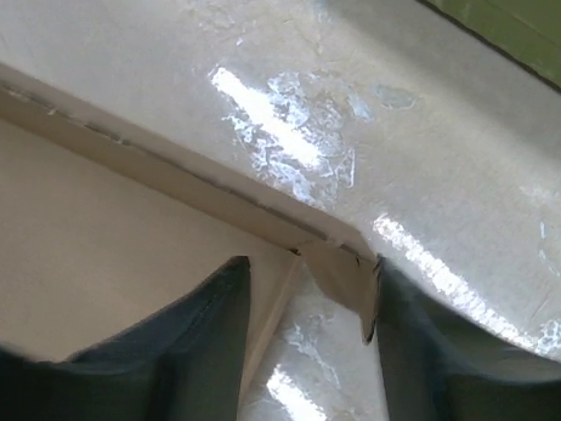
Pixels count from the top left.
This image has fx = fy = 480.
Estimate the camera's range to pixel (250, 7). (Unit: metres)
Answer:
0.315
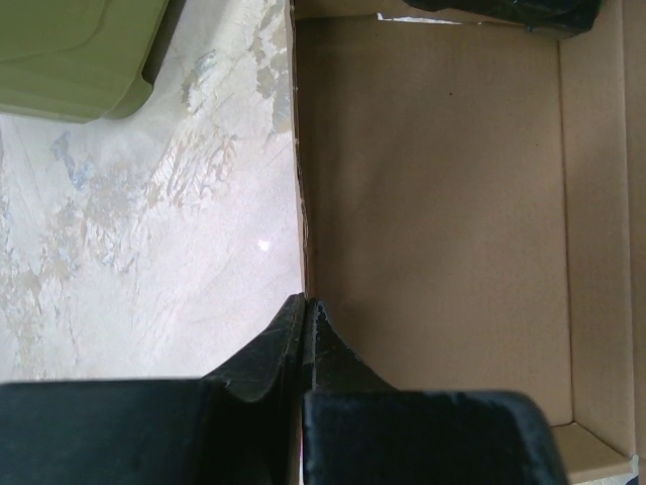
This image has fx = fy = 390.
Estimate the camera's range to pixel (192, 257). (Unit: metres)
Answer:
0.293
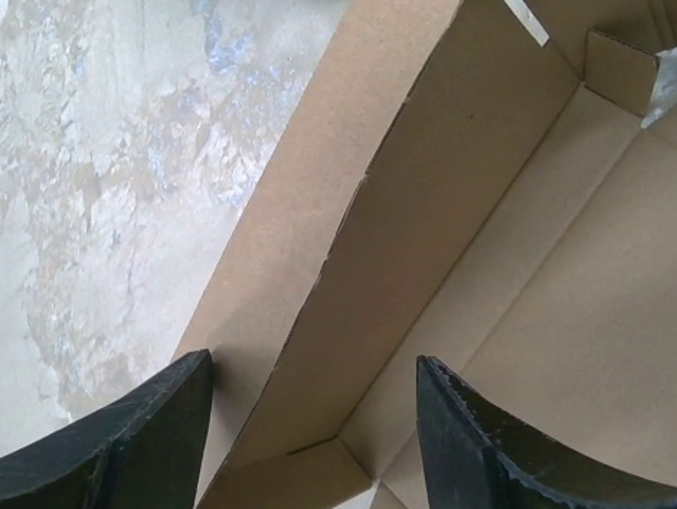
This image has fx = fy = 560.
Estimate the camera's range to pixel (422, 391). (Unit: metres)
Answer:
0.134
